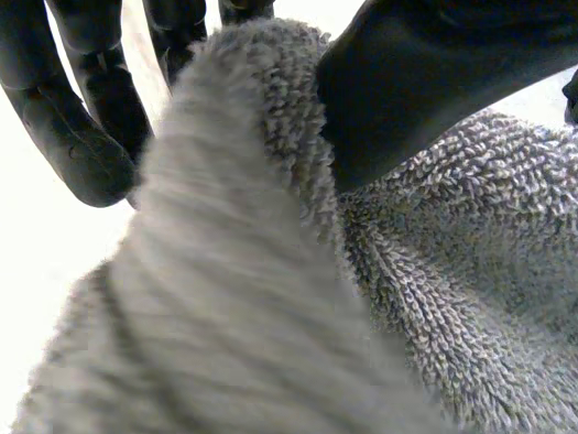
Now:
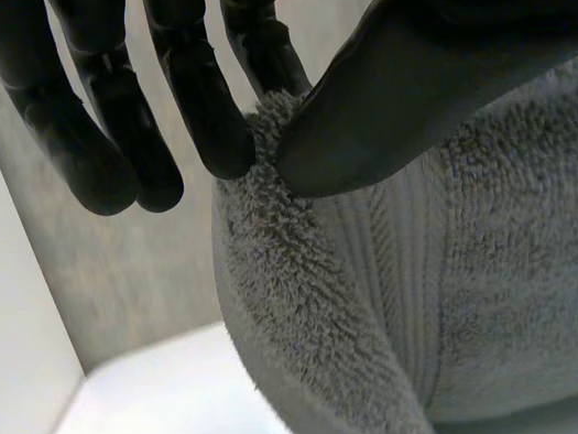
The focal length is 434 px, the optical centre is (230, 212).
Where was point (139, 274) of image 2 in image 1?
out of view
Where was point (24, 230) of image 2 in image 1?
out of view
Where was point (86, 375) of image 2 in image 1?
out of view
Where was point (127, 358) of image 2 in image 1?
out of view
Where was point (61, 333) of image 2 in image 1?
out of view
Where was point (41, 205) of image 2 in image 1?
out of view
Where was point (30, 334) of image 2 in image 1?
out of view
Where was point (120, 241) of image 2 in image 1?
out of view
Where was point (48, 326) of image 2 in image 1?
out of view
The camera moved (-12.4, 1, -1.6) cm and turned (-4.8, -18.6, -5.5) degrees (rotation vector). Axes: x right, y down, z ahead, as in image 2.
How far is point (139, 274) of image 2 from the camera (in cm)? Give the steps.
In image 1: out of view, so can't triangulate
Estimated depth: about 63.9 cm
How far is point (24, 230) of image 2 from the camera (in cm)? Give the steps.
In image 1: out of view, so can't triangulate
Estimated depth: about 61.6 cm
